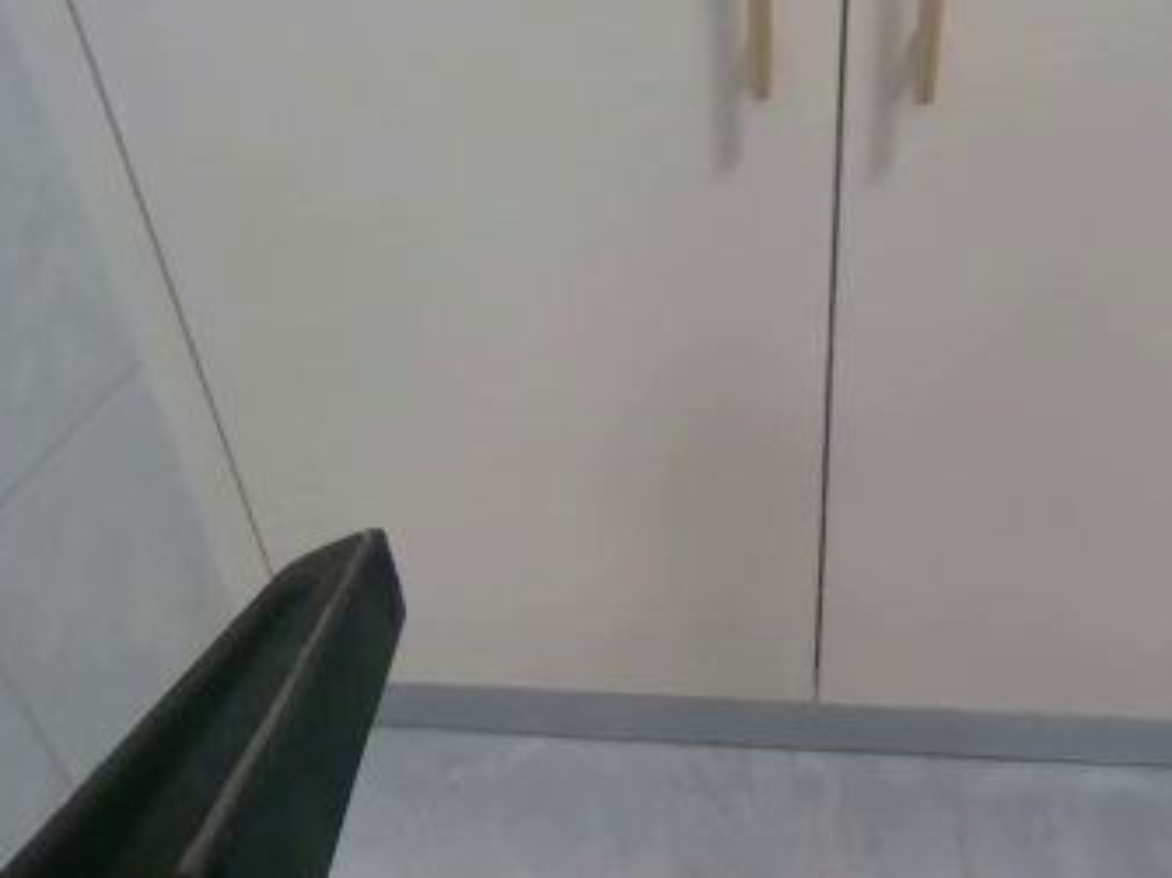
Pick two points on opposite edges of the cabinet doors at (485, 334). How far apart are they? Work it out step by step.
Real span ≈ 39.5 cm
Edges: (190, 334), (827, 334)
Apparent span = 827 - 190 = 637 px
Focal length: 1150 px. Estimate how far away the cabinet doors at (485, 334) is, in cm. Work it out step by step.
Depth = focal length × real span / apparent span = 1150 × 39.5 / 637 = 71.3 cm
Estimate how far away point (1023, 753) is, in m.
0.984
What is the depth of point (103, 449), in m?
0.691
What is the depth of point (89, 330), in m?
0.670
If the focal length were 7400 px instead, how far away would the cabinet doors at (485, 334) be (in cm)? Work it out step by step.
Depth = focal length × real span / apparent span = 7400 × 39.5 / 637 = 458.9 cm
